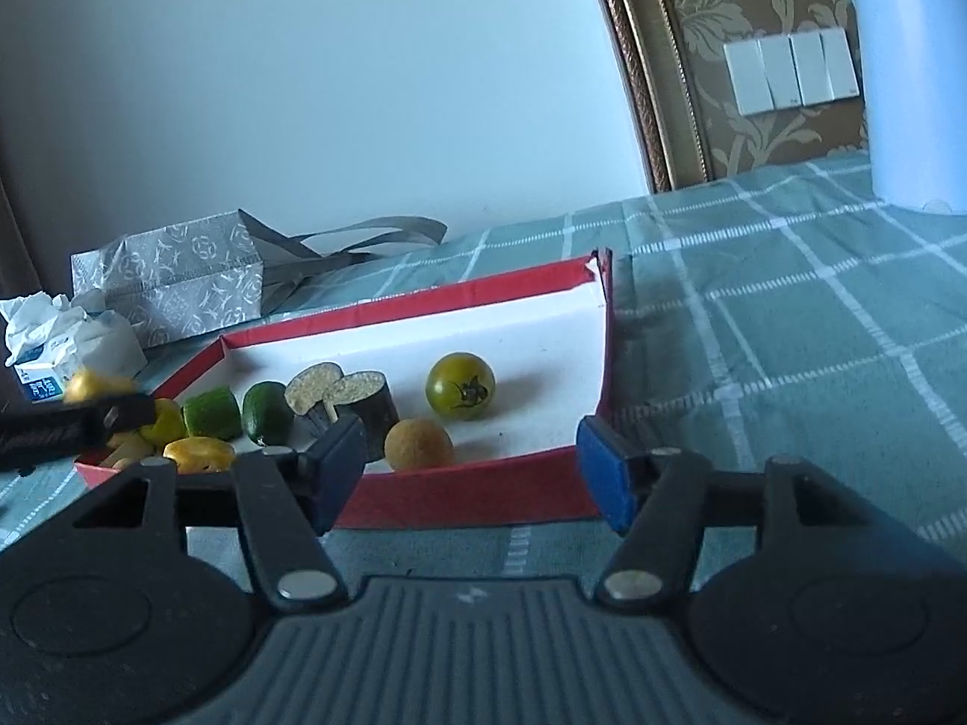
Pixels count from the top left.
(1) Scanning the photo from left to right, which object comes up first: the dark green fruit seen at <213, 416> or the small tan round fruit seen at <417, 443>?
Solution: the dark green fruit
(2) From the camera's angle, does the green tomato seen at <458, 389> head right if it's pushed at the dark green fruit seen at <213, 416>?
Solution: no
